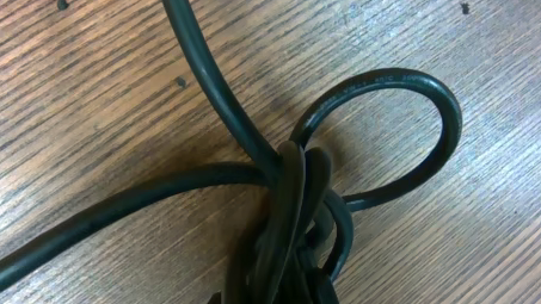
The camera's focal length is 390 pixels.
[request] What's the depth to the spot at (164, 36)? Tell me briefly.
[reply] The scene depth at the spot at (164, 36) is 113 millimetres.
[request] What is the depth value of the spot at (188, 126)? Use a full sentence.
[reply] The distance from the camera to the spot at (188, 126) is 118 millimetres.
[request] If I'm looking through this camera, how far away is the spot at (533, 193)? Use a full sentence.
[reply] Relative to the camera, the spot at (533, 193) sits at a depth of 179 millimetres.
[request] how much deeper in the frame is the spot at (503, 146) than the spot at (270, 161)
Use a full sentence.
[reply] Along the optical axis, the spot at (503, 146) is offset behind the spot at (270, 161) by 59 millimetres.
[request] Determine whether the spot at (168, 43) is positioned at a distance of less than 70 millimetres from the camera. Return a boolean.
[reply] false
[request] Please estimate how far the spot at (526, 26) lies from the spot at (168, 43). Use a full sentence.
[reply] Going straight from the spot at (526, 26) to the spot at (168, 43) covers 144 millimetres.
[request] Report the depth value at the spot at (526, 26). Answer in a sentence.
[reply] The distance from the camera to the spot at (526, 26) comes out to 165 millimetres.
